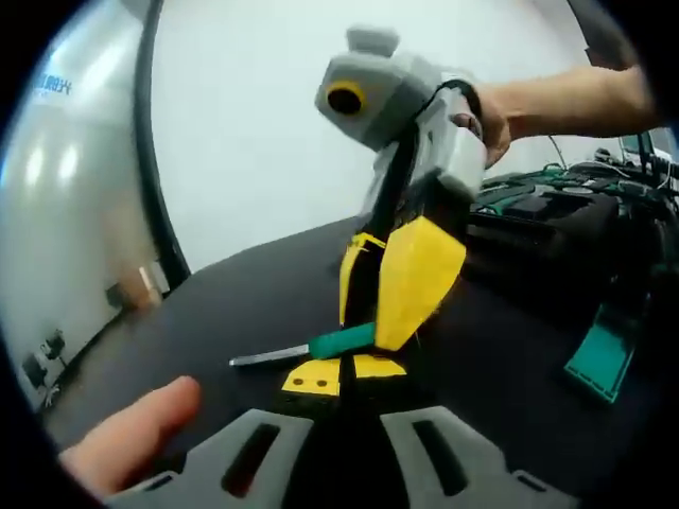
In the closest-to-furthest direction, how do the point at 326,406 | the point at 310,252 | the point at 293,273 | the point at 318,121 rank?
1. the point at 326,406
2. the point at 293,273
3. the point at 310,252
4. the point at 318,121

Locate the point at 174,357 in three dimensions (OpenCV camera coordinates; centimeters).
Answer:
(-16.1, 9.8, 15.1)

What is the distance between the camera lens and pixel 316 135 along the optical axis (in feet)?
1.705

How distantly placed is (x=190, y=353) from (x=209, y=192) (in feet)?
1.557

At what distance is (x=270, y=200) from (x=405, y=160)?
0.485 meters

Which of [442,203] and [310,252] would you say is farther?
[310,252]

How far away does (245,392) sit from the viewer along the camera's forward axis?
0.106 meters

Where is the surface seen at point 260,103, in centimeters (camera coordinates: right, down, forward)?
(-21.9, -39.5, 46.1)

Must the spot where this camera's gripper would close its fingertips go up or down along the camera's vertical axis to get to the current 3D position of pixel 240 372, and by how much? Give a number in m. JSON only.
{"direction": "down", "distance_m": 0.029}

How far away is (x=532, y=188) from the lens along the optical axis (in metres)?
0.248

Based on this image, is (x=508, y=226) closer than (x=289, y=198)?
Yes

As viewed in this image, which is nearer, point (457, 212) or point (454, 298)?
point (457, 212)

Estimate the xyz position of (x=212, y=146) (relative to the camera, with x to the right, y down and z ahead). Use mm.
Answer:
(-343, -281, 465)

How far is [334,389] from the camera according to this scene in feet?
0.249

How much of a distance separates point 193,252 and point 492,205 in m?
0.668

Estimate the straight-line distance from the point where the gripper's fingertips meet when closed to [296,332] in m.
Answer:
0.048

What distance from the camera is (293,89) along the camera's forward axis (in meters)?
0.468

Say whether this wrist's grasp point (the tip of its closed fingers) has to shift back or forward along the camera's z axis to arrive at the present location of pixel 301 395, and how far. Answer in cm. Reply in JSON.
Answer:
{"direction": "back", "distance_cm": 5.2}

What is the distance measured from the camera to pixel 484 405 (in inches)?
2.57

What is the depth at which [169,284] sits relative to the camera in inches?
18.88

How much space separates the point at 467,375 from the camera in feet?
0.277

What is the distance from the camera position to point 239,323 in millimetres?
192

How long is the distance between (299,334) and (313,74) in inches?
24.87

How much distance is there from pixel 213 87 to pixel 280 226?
461 mm

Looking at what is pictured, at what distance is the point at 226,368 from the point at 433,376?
0.136m

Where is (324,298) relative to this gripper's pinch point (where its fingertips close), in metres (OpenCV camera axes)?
(-0.016, -0.011, 0.076)

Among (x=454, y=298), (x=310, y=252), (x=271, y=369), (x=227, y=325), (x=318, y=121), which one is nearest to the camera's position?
(x=271, y=369)
